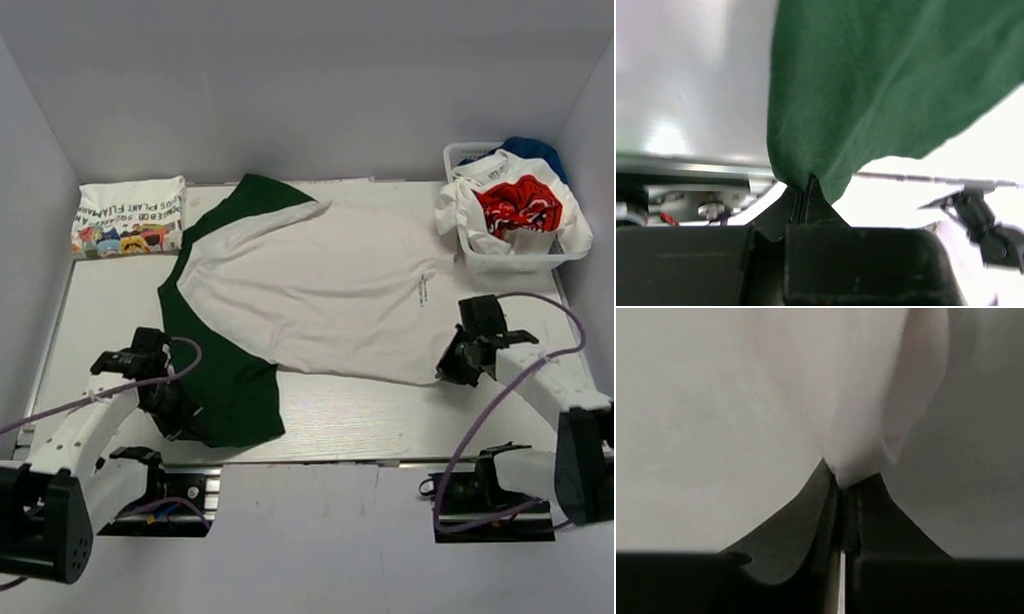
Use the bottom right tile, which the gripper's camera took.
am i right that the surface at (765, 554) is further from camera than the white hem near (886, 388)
No.
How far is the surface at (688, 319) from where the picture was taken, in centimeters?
About 14.5 centimeters.
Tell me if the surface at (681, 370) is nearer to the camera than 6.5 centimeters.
No.
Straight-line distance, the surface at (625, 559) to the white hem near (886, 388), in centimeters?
About 10.2 centimeters.
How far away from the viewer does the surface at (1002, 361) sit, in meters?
About 0.120 meters.
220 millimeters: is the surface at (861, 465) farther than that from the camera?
No.
